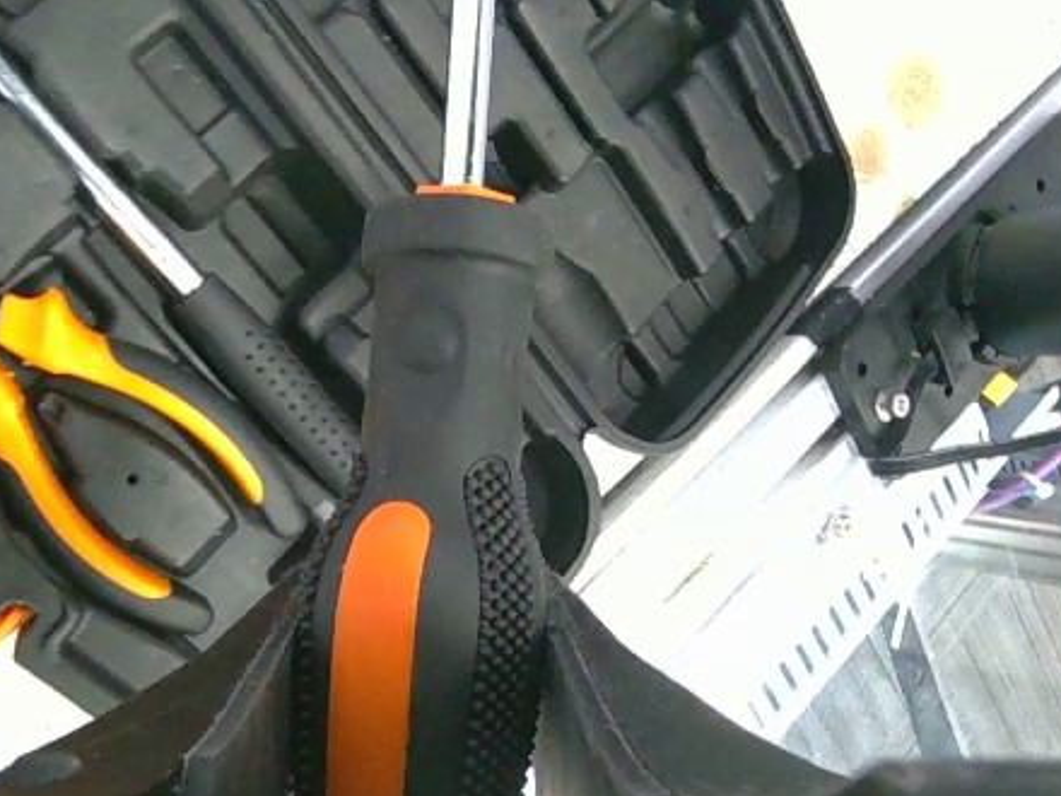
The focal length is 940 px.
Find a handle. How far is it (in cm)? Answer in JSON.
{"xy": [237, 341], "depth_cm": 24.5}
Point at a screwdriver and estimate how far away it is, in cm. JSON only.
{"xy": [420, 628], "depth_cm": 10.4}
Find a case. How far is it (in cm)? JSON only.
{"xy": [237, 39], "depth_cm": 22.9}
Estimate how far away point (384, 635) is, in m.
0.105
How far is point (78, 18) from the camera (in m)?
0.217
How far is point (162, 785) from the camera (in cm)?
6.7
